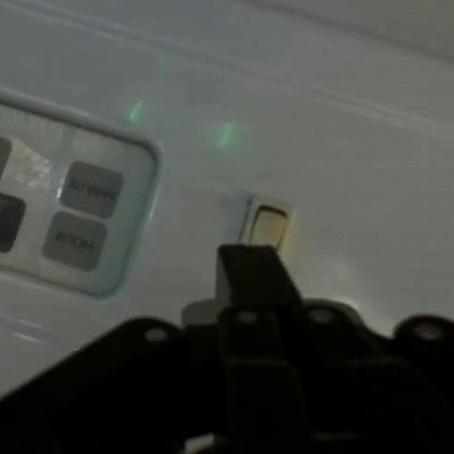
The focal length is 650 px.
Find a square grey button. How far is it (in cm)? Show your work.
Location: (76, 234)
Edges: (48, 233), (101, 249)
Size in pixels = sqrt((101 - 48)^2 + (249 - 233)^2) = 55 px
Real size ≈ 1.9 cm
Depth = focal length * real size / size in pixels = 650 * 1.9 / 55 = 22.5 cm
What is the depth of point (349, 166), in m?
0.221
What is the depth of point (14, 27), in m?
0.227
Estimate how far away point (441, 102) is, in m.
0.228
